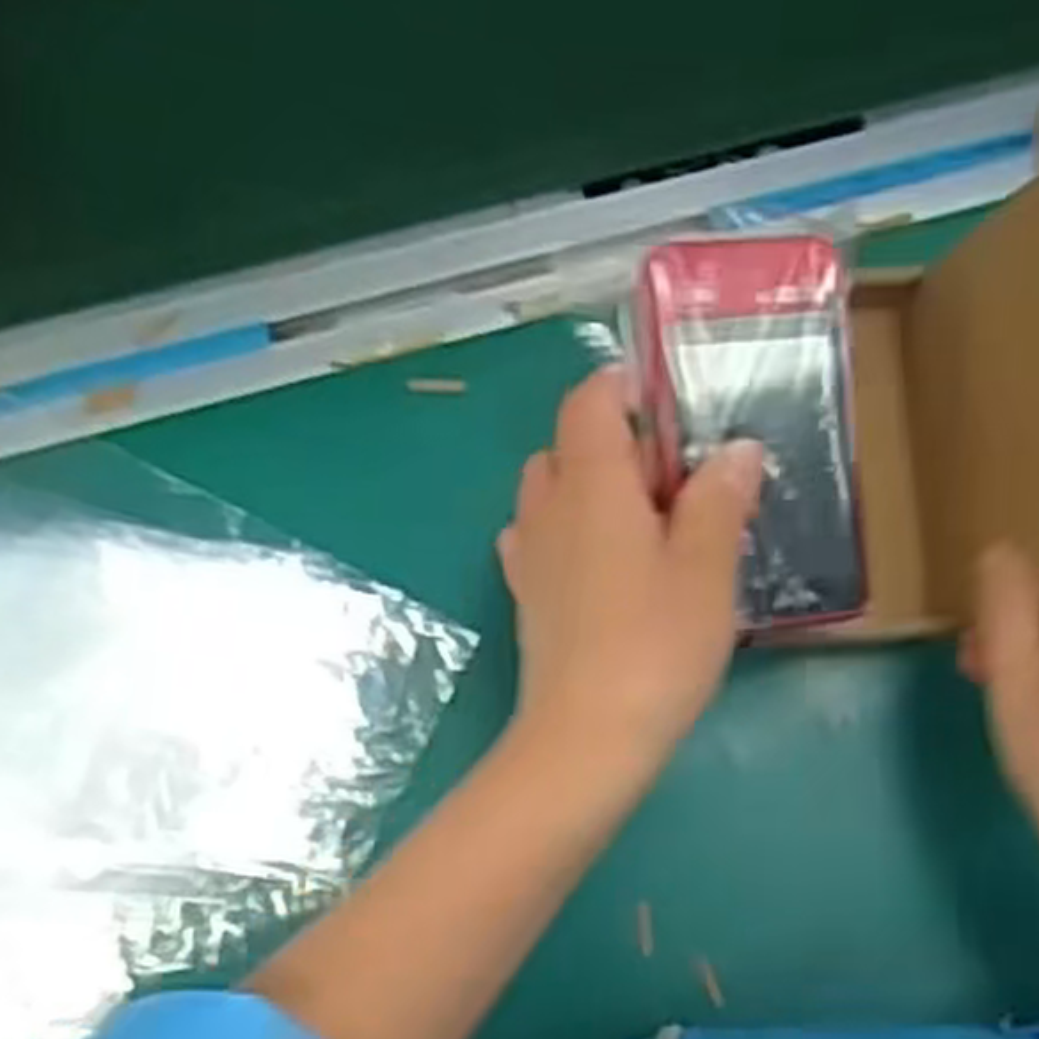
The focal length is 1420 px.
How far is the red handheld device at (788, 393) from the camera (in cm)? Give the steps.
Edge pixels: (734, 233), (760, 631)
Real size: about 12.2 cm
Size in pixels = sqrt((760 - 734)^2 + (631 - 233)^2) = 399 px
Depth = focal length * real size / size in pixels = 1420 * 12.2 / 399 = 43.4 cm
